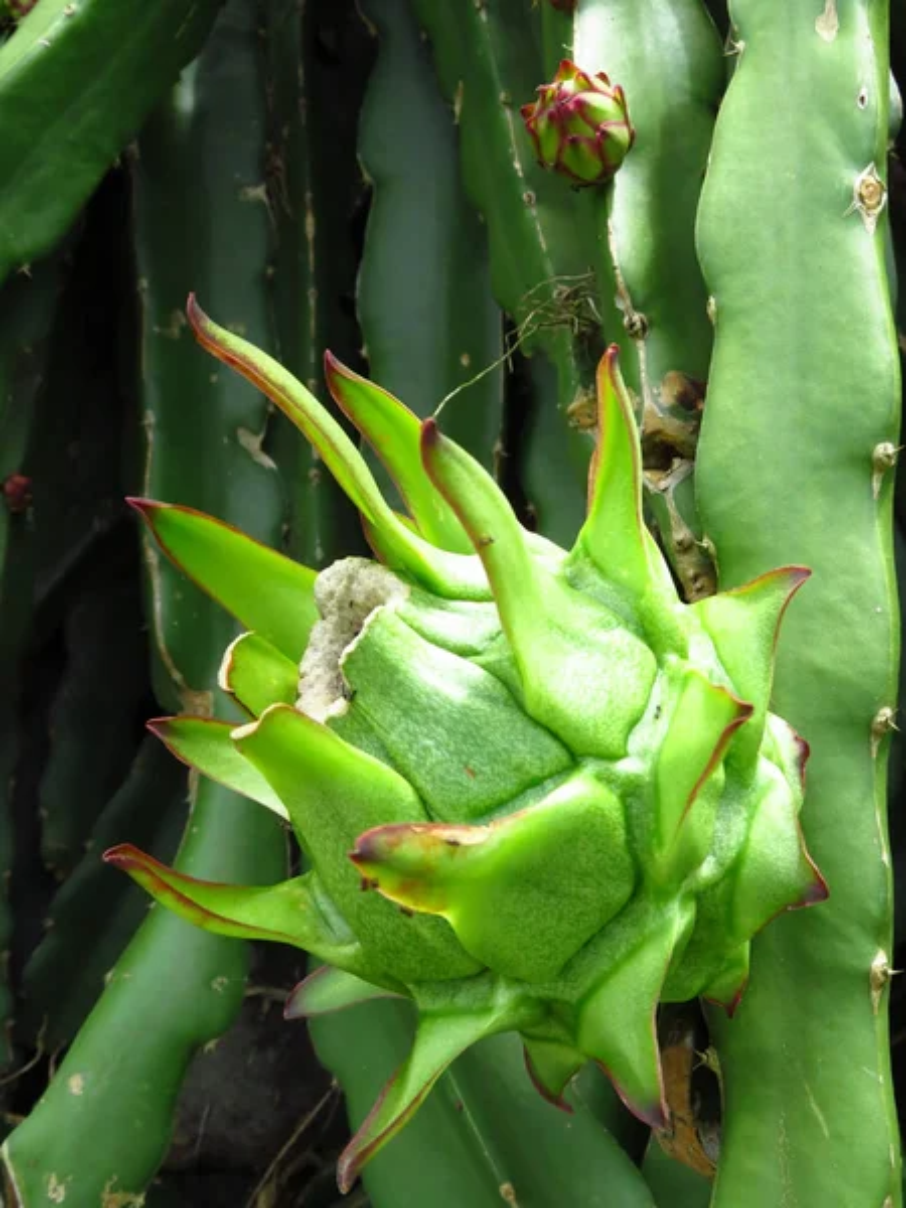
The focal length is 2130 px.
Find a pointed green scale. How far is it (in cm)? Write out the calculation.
Position in the image: (548, 619)
Opposite edges: (427, 421), (625, 751)
Span in the image = sqrt((625 - 427)^2 + (751 - 421)^2) = 385 px
Real span ≈ 5.8 cm
Distance = focal length * real span / span in the image = 2130 * 5.8 / 385 = 32.1 cm
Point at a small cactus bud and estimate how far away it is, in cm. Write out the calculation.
Position in the image: (580, 125)
Opposite edges: (558, 67), (602, 184)
Span in the image = sqrt((602 - 558)^2 + (184 - 67)^2) = 125 px
Real span ≈ 2.4 cm
Distance = focal length * real span / span in the image = 2130 * 2.4 / 125 = 40.9 cm
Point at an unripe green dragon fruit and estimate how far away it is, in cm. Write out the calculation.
Position in the image: (494, 753)
Opposite edges: (192, 300), (663, 1122)
Span in the image = sqrt((663 - 192)^2 + (1122 - 300)^2) = 947 px
Real span ≈ 14.4 cm
Distance = focal length * real span / span in the image = 2130 * 14.4 / 947 = 32.4 cm
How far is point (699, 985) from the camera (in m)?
0.344
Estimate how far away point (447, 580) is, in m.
0.336
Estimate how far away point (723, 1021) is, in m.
0.366
